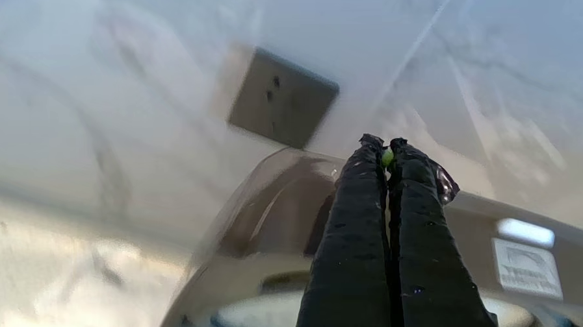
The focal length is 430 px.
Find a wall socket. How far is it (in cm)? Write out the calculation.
Pixel: (281, 97)
Opposite edges: (241, 84), (323, 118)
Size in pixels = sqrt((323 - 241)^2 + (118 - 84)^2) = 89 px
Physical size ≈ 8.9 cm
Depth = focal length * physical size / size in pixels = 430 * 8.9 / 89 = 43.0 cm
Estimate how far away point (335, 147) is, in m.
0.481
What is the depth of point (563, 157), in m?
0.499
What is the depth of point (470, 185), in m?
0.527
